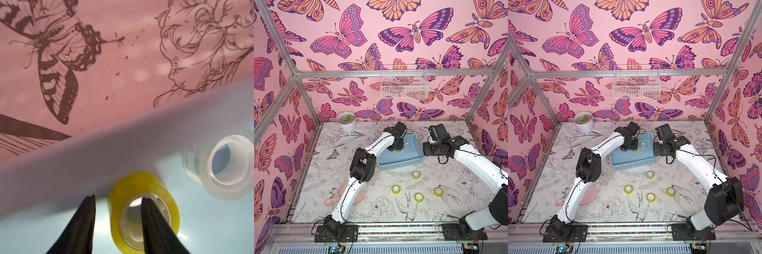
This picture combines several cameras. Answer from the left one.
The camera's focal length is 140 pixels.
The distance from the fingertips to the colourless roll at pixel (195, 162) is 0.057 metres.
